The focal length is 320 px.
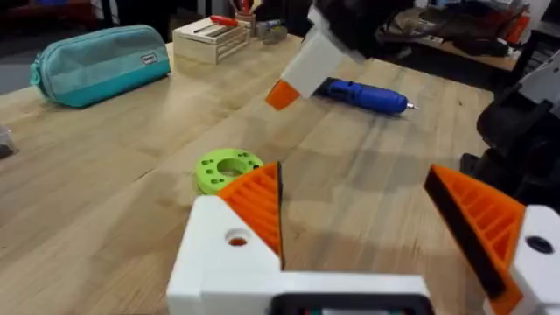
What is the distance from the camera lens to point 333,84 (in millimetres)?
638

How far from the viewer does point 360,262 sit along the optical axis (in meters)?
0.343

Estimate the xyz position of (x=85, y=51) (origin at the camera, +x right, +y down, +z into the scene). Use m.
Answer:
(-0.298, -0.170, 0.493)

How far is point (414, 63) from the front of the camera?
1.510 m

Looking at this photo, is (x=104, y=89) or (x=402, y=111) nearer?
(x=104, y=89)

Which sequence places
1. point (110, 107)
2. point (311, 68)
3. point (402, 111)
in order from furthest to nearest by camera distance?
point (402, 111) → point (110, 107) → point (311, 68)

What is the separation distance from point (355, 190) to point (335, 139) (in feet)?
0.415

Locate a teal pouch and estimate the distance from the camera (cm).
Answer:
(100, 60), 51.6 cm

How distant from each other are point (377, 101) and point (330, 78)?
0.107 metres

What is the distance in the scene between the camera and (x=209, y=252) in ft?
0.338

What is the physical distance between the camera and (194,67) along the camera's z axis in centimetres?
70.3

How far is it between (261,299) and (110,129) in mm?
469

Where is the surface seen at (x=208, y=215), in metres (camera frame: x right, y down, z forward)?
(-0.026, 0.020, 0.118)

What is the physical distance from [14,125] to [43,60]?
101mm

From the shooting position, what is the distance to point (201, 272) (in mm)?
96

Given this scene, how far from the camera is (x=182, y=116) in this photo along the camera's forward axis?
1.746 feet

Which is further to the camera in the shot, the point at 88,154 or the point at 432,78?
the point at 432,78

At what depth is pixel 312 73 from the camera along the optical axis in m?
0.281
